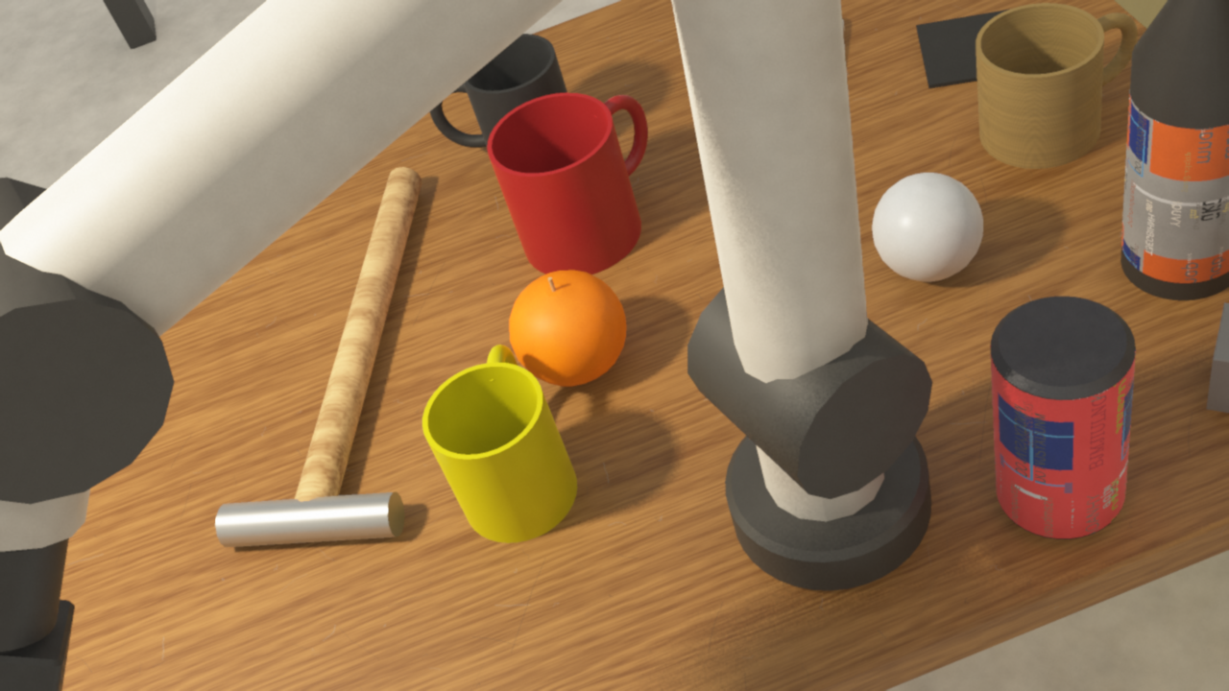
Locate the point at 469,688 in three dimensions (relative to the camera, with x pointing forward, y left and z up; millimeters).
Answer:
(744, 78, -184)

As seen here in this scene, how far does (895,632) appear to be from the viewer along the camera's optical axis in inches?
27.95

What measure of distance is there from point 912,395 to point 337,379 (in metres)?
0.39

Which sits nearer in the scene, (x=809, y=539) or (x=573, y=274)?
(x=809, y=539)

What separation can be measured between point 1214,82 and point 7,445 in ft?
1.92

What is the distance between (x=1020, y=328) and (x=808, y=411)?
0.389 feet

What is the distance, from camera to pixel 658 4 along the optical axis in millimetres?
1147

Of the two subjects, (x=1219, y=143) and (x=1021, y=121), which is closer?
(x=1219, y=143)

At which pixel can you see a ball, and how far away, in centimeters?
(927,226), 82.2 centimeters

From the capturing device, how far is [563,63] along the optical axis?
112.0cm

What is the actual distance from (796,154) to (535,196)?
0.36 m

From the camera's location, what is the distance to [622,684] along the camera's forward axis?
2.378 ft

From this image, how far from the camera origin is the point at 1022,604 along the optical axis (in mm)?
706

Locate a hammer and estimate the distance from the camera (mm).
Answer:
(341, 410), 875 mm

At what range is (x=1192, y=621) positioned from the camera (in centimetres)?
135.0

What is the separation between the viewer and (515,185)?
2.934 ft

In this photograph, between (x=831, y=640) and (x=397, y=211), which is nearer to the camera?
(x=831, y=640)

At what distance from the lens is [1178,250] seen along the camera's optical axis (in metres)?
0.79

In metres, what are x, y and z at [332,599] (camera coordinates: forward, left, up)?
(0.805, 0.164, -0.147)
